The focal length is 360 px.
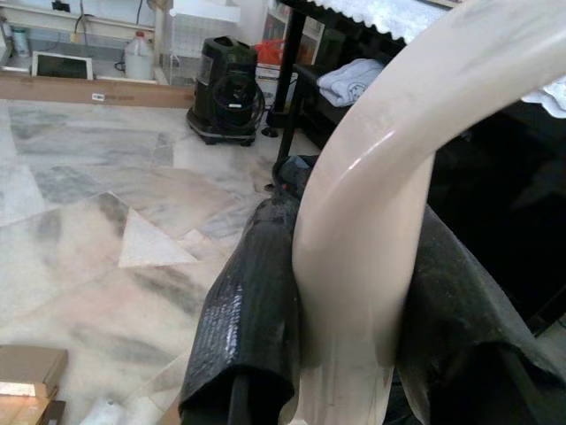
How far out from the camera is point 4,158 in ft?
3.84

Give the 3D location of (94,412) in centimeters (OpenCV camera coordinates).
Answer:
(-34.1, 37.0, 63.5)

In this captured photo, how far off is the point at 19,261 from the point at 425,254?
1.08m

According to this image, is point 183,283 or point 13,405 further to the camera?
point 183,283

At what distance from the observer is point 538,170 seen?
0.84m

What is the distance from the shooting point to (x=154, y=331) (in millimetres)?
829

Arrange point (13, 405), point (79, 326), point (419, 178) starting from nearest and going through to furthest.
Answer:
point (419, 178), point (13, 405), point (79, 326)

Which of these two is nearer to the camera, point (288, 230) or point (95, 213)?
point (288, 230)

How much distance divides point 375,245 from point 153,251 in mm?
1034

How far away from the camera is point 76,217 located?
1.04m

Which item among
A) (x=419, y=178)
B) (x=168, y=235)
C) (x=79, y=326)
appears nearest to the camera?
(x=419, y=178)

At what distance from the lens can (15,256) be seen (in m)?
0.89

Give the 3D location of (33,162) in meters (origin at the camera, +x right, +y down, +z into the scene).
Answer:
(-0.840, -0.140, 1.187)

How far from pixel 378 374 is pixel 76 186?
1282 mm

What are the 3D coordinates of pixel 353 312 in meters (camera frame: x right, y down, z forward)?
(0.012, 0.019, 0.063)

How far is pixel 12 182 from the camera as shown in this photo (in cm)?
109.0

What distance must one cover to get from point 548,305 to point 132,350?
972 millimetres

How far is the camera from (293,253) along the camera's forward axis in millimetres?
64

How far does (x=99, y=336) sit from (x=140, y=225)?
0.37m

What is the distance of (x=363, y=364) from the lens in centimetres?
6.9

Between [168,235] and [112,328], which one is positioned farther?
[168,235]

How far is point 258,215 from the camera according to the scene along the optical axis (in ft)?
0.25

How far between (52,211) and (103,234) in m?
0.17
